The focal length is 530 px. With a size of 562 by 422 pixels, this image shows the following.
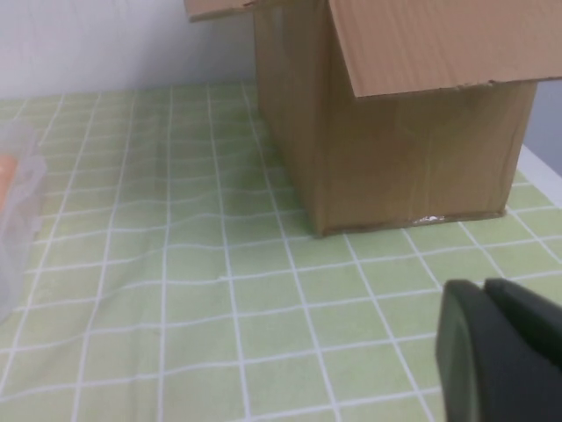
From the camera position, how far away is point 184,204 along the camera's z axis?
47.6 centimetres

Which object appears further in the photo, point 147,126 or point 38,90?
point 38,90

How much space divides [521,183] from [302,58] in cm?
23.1

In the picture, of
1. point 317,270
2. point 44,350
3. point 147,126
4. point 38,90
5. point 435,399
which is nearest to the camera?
point 435,399

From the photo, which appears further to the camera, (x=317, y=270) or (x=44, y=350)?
(x=317, y=270)

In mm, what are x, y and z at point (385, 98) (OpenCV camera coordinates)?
(62, -67, 298)

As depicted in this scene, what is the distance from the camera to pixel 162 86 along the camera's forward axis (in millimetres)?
736

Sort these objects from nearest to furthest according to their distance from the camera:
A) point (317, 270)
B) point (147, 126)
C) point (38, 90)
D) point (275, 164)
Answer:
point (317, 270) < point (275, 164) < point (147, 126) < point (38, 90)

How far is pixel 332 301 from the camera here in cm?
36.1

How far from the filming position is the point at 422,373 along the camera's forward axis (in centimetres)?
30.7

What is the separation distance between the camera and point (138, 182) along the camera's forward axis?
1.684 ft

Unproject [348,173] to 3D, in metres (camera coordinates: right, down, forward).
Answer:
(0.055, -0.032, 0.392)

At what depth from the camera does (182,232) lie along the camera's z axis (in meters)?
0.439

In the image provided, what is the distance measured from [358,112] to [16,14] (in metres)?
0.513

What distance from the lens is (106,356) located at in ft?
1.085

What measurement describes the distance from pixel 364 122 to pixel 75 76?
0.492 metres

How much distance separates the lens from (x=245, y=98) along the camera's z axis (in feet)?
2.242

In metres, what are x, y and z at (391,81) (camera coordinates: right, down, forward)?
(0.066, -0.077, 0.300)

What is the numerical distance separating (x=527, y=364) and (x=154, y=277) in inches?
13.32

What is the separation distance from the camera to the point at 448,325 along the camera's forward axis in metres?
0.112

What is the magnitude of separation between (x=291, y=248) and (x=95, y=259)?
0.153 metres

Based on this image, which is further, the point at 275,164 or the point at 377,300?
the point at 275,164

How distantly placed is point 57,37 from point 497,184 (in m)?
0.563
